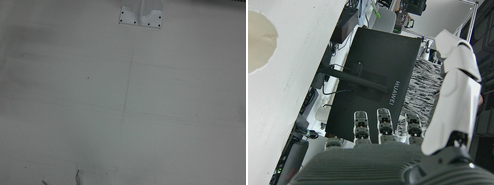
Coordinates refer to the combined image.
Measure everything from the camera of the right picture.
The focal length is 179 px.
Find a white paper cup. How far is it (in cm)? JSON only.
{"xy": [259, 38], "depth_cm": 23.0}
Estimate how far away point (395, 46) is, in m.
0.809
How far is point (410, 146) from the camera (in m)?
0.124
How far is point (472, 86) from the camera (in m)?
0.104
